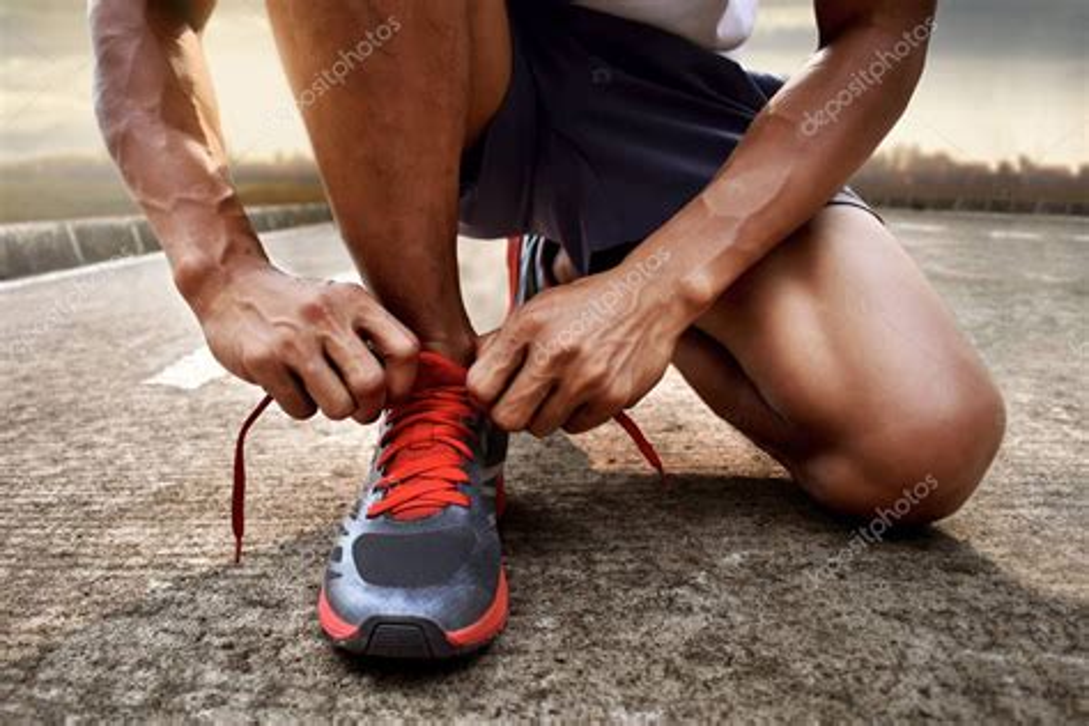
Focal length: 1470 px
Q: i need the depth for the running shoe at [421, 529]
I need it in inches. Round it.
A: 35 inches
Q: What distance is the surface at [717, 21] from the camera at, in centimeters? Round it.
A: 115 centimeters
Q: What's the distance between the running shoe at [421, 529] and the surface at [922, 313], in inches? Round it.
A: 15 inches
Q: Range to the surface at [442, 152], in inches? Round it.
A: 39 inches
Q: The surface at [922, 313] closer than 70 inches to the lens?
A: yes
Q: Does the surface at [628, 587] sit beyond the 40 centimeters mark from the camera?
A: yes
